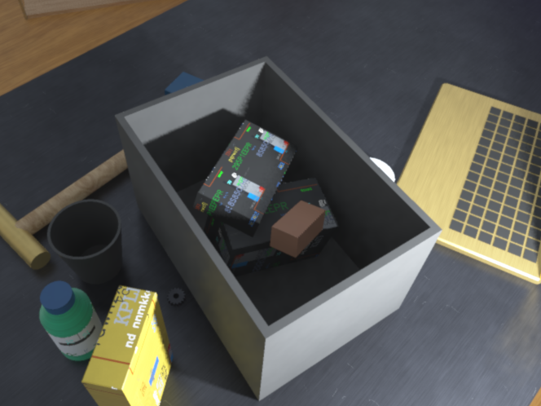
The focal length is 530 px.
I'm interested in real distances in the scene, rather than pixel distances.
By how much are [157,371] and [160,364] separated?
0.033 ft

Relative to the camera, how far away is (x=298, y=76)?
2.888 ft

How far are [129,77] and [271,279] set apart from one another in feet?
1.435

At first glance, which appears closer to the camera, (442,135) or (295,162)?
(295,162)

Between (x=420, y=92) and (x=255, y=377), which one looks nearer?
(x=255, y=377)

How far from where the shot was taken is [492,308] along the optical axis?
2.108 feet

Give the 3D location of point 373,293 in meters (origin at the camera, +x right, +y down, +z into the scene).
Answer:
(0.101, 0.088, 0.519)

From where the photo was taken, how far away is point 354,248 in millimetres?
648

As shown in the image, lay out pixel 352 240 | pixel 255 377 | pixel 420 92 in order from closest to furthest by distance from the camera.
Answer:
1. pixel 255 377
2. pixel 352 240
3. pixel 420 92

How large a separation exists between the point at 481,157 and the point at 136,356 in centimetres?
57.0

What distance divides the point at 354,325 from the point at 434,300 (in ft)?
0.441

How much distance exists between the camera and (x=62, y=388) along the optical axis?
560 millimetres

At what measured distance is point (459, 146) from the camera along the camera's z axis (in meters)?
0.784

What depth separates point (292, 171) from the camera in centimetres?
70.3

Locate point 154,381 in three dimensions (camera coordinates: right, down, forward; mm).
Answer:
(-113, 174, 514)

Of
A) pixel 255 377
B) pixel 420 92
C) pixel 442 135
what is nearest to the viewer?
pixel 255 377

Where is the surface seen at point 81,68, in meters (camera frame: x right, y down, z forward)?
(-0.315, -0.225, 0.867)

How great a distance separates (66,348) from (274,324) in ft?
0.824

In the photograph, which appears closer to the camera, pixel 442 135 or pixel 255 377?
pixel 255 377

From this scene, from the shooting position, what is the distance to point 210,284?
518 mm

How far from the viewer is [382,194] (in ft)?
1.789

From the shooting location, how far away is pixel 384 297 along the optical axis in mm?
558

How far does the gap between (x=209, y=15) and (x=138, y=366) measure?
71.7 centimetres
